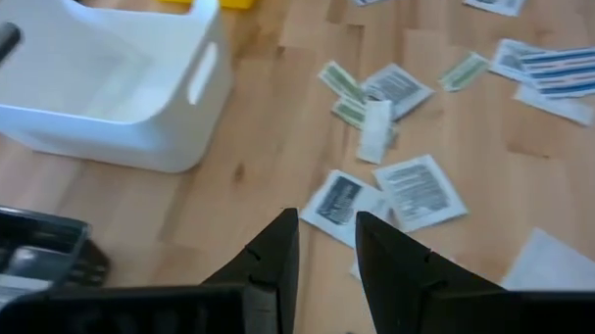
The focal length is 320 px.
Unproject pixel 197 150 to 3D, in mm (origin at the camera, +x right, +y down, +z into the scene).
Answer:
(-82, -14, 263)

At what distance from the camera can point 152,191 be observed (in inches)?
10.41

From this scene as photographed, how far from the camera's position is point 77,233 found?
0.200 metres

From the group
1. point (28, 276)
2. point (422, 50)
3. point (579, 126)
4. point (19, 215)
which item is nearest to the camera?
point (19, 215)

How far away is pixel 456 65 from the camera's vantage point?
0.307m

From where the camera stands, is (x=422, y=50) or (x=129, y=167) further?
(x=422, y=50)

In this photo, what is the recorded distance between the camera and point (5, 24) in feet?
0.906

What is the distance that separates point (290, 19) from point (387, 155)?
201mm

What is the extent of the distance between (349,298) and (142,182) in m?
0.191

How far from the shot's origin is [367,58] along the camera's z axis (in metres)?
0.319

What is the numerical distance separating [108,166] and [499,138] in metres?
0.338

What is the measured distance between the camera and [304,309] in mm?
212

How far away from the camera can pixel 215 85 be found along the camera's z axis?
0.885 feet

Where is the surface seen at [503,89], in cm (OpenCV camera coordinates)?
(19.0, -7.1, 28.8)

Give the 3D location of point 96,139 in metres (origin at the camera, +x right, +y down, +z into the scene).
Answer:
(-0.144, -0.020, 0.228)

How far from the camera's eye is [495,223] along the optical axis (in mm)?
230

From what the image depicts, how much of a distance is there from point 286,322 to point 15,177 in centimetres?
32.1

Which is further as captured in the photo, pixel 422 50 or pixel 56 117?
pixel 422 50

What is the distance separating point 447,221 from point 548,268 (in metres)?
0.070

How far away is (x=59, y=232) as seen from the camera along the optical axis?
206 mm

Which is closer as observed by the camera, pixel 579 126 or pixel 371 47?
pixel 579 126

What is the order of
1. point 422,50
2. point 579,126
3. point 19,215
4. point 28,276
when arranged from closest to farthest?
point 19,215 < point 28,276 < point 579,126 < point 422,50

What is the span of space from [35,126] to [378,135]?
0.865ft
